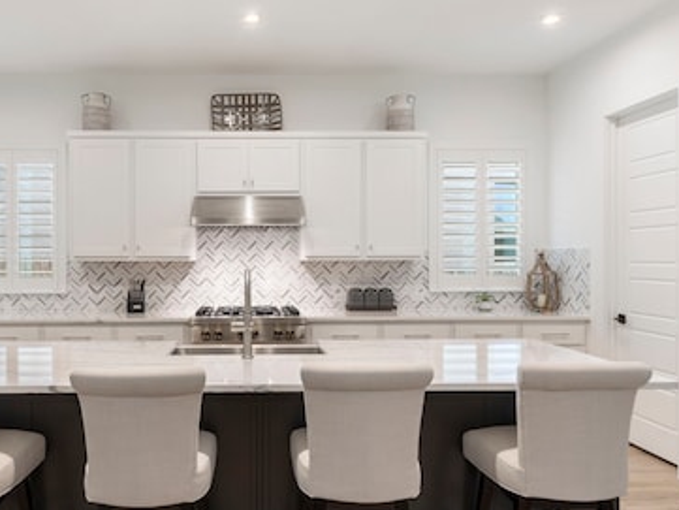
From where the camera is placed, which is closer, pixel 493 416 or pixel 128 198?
pixel 493 416

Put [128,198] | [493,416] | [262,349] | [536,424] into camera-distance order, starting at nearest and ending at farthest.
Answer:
1. [536,424]
2. [493,416]
3. [262,349]
4. [128,198]

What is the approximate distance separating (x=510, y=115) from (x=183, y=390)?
478cm

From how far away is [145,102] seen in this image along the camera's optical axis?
525cm

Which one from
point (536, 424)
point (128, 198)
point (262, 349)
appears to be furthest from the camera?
point (128, 198)

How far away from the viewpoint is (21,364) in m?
2.44

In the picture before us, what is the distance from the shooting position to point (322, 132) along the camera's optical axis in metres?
5.22

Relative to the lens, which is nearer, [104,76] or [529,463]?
[529,463]

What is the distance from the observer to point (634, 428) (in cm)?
475

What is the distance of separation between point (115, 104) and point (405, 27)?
258cm

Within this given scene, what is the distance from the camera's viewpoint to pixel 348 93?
5561 mm

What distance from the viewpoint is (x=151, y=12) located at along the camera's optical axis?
3962mm

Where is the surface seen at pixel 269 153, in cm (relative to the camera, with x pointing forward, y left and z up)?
(512, 61, 86)

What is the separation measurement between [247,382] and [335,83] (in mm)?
3920

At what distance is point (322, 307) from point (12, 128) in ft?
10.6

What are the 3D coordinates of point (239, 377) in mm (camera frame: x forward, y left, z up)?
(2269, 389, -470)

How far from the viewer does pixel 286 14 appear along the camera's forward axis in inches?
162

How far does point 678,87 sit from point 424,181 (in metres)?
1.88

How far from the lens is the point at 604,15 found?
179 inches

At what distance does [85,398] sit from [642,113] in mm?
4365

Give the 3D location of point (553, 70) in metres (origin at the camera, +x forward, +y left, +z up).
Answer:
(5.74, -1.87, 1.64)

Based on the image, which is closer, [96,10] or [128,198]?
[96,10]

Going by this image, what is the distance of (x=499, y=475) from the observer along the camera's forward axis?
7.52 feet
